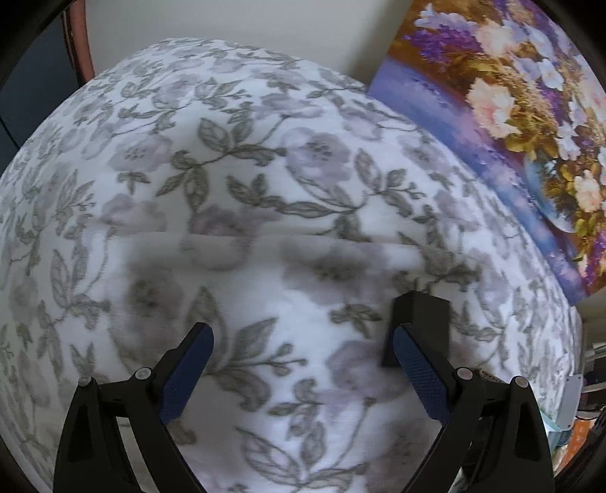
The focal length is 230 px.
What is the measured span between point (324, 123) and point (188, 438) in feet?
0.92

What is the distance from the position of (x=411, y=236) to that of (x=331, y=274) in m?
0.08

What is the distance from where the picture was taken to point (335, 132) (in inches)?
7.83

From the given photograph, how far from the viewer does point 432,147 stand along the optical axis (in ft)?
0.74

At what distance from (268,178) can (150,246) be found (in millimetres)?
99

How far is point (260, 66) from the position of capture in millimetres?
230

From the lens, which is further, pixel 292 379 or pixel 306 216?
pixel 306 216

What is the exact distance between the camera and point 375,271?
155 mm

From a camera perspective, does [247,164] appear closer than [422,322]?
No

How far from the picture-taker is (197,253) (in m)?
0.13

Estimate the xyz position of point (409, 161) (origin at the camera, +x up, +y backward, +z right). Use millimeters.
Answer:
(102, -206, 111)

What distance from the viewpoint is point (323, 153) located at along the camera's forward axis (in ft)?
0.61

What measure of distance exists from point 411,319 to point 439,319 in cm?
2.3

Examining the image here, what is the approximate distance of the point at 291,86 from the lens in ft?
0.72

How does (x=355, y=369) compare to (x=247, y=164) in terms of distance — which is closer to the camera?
(x=355, y=369)

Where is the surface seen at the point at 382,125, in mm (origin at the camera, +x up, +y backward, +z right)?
(152, -219, 90)

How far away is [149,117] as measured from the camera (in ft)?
0.56
